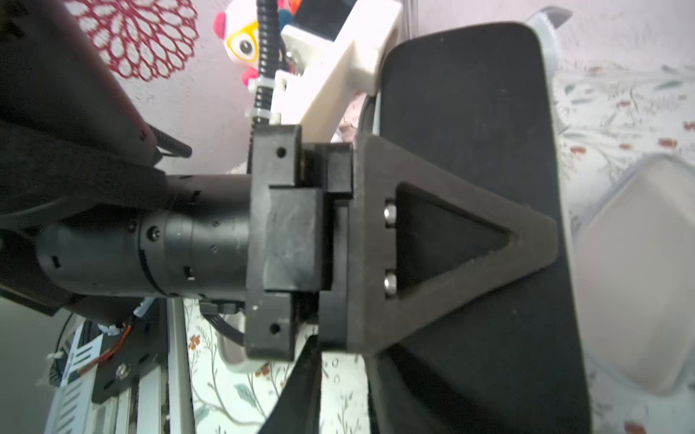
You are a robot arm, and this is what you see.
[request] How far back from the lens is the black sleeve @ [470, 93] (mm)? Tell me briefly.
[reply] About 112 mm.
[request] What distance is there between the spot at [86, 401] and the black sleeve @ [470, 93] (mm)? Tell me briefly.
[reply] About 417 mm, straight-line.
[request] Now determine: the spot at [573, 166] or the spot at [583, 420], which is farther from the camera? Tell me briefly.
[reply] The spot at [573, 166] is farther.
